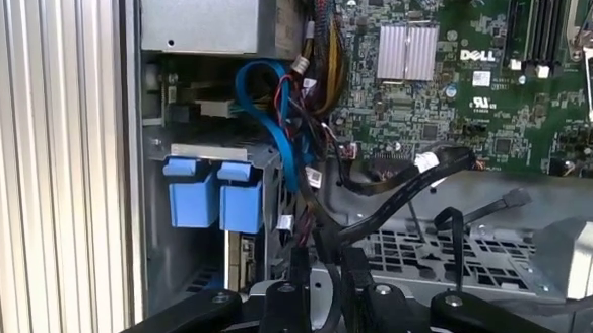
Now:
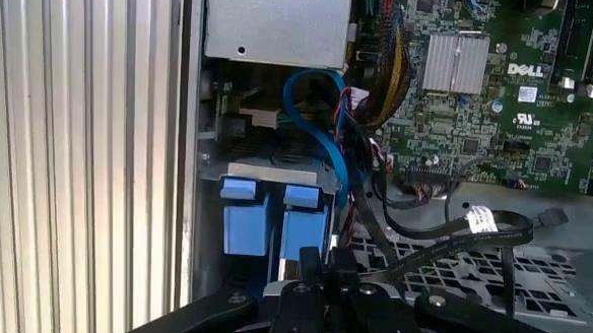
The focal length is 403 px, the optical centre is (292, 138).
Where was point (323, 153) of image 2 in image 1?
[271, 138]
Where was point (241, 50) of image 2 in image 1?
[170, 42]
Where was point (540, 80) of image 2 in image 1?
[493, 64]
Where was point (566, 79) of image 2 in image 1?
[512, 61]
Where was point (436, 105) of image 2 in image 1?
[393, 93]
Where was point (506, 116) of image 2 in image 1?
[462, 100]
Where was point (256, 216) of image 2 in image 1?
[198, 191]
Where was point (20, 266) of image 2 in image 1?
[29, 262]
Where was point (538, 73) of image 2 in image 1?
[490, 58]
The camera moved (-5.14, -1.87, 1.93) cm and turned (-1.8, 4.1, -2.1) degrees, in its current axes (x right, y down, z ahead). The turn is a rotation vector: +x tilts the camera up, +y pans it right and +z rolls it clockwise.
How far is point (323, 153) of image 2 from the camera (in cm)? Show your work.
Match in image 1: (271, 138)
Lens distortion: small
Corrected for the turn = (271, 138) rotated by (1.8, -4.1, 2.1) degrees = (242, 124)
Parallax in x = 242 - 323 = -81 px
Pixels from centre = 242 - 292 = -50 px
Depth = (focal length * move right - pixels from centre * move ahead) / parallax = (403 * (-5.14) - (-50) * 1.93) / (-81) = (-2071.42 - (-96.5)) / (-81) = -1974.92 / (-81) = 24.4 cm
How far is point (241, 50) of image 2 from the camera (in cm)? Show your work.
Match in image 1: (170, 42)
Lens distortion: small
Corrected for the turn = (170, 42) rotated by (1.8, -4.1, 2.1) degrees = (141, 21)
Parallax in x = 141 - 241 = -100 px
Pixels from centre = 141 - 292 = -151 px
Depth = (focal length * move right - pixels from centre * move ahead) / parallax = (403 * (-5.14) - (-151) * 1.93) / (-100) = (-2071.42 - (-291.43)) / (-100) = -1779.99 / (-100) = 17.8 cm
